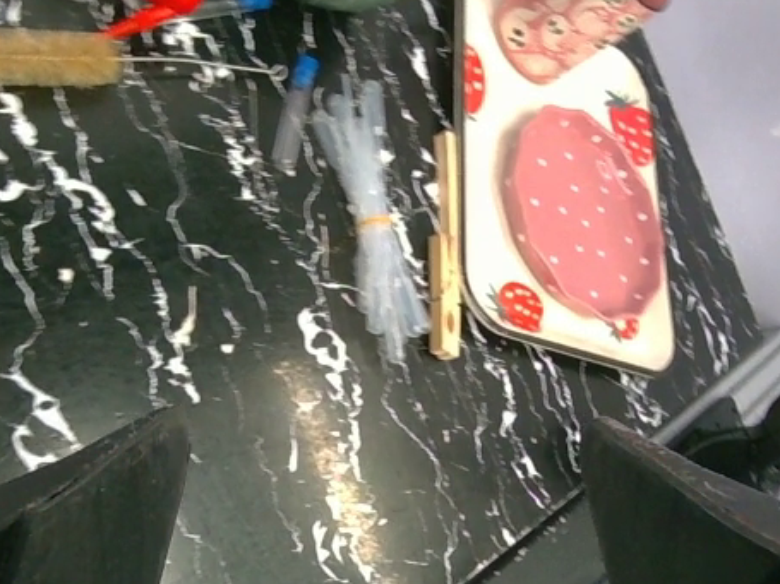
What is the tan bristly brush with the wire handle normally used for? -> It is normally used for scrubbing the inside of bottles or tubes.
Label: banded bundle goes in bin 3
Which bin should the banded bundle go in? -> The banded bundle should go in bin 3.
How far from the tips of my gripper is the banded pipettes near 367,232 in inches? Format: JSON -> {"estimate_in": 11.5}
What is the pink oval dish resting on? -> It is resting on a cream tray decorated with red strawberries.
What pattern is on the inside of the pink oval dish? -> It has a pattern of small white dots.
